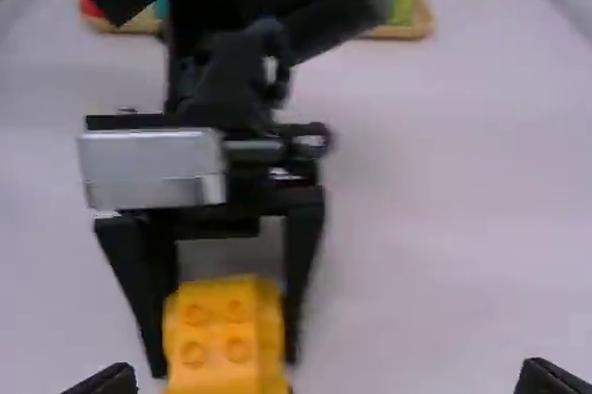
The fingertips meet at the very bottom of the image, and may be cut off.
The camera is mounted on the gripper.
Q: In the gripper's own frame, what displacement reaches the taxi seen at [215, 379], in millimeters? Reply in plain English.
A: The hand-frame displacement from the fingertips to the taxi seen at [215, 379] is 42 mm left, 40 mm down and 40 mm forward.
